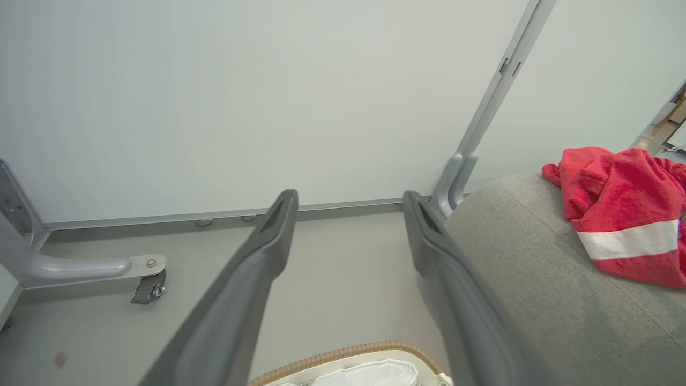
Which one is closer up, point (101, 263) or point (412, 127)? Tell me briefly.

Point (101, 263) is nearer the lens.

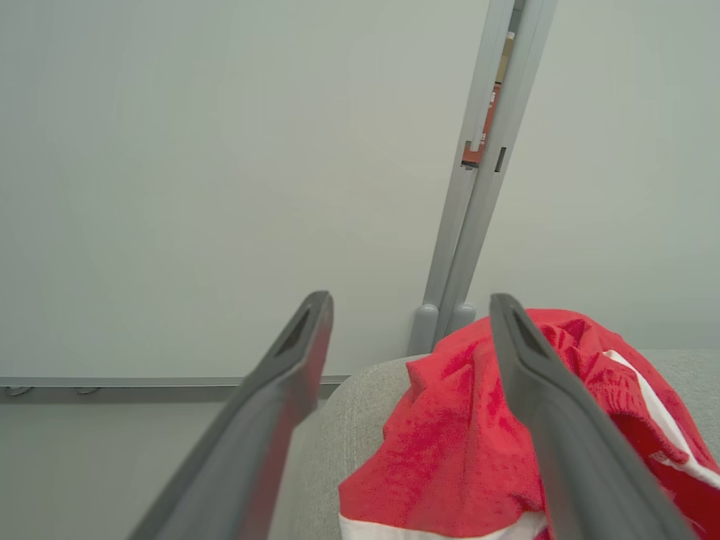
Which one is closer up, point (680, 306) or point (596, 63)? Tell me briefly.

Point (596, 63) is nearer the lens.

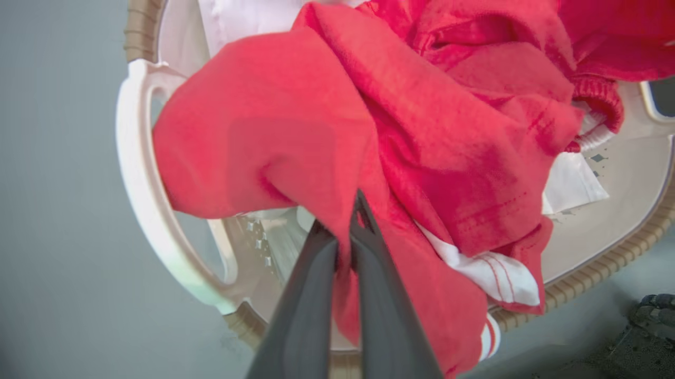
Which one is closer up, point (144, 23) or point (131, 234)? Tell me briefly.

Point (144, 23) is nearer the lens.

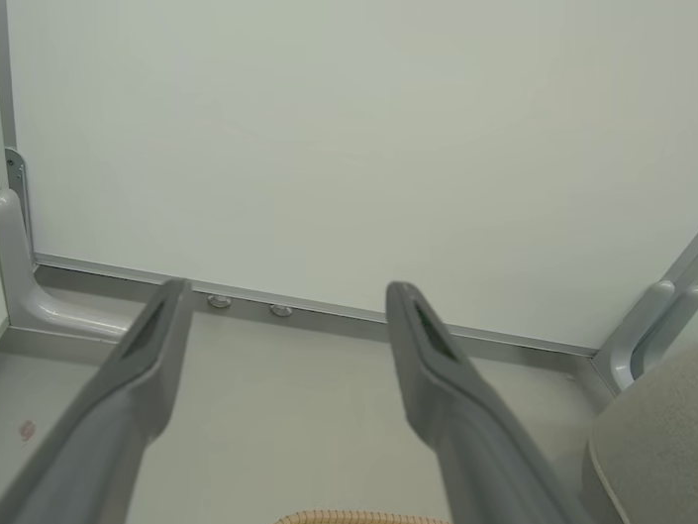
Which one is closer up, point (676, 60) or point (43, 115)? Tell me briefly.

Point (43, 115) is nearer the lens.

